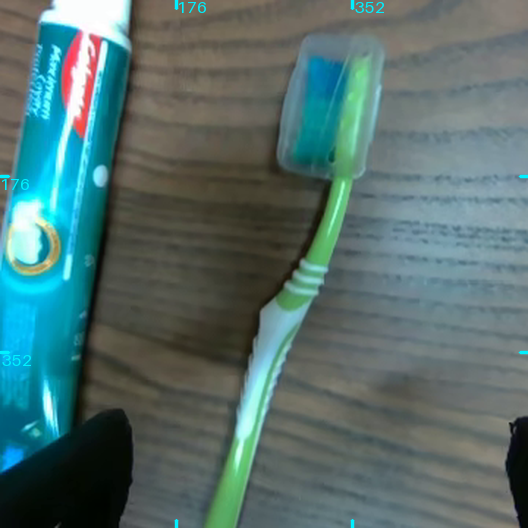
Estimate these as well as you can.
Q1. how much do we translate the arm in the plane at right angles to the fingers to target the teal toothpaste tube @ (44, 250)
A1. Move the gripper 7.0 cm to the left and 2.3 cm up.

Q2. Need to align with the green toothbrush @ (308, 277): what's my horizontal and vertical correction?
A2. Shift it 0.3 cm to the left and 1.2 cm up.

